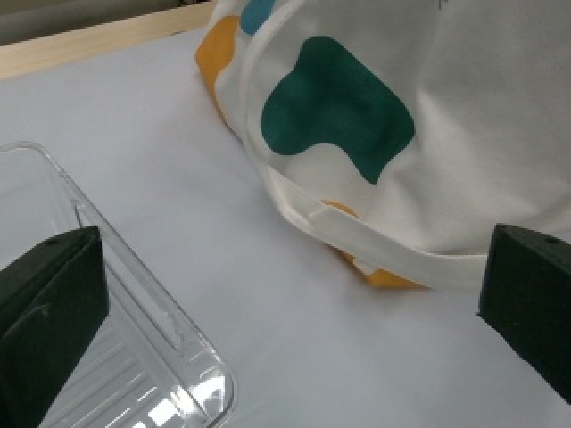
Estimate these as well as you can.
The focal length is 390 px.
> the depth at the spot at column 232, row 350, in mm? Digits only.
212
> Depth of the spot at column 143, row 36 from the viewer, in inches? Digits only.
17.8
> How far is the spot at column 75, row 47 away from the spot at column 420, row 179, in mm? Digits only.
401
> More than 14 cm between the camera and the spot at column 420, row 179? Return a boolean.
true
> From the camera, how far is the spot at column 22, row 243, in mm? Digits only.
226
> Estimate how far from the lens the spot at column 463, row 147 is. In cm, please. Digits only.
20.6
